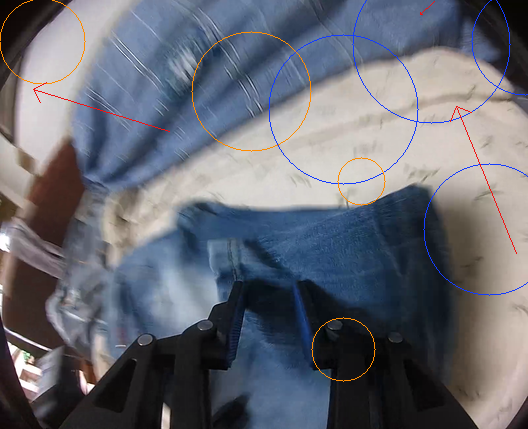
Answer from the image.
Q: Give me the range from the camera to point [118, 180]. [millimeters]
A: Approximately 430 mm
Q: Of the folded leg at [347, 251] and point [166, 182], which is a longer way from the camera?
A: Point [166, 182]
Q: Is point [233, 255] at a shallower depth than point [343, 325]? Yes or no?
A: No
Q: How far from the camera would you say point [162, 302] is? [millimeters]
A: Approximately 195 mm
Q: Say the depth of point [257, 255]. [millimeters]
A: Approximately 137 mm
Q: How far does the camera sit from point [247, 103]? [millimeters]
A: Approximately 260 mm
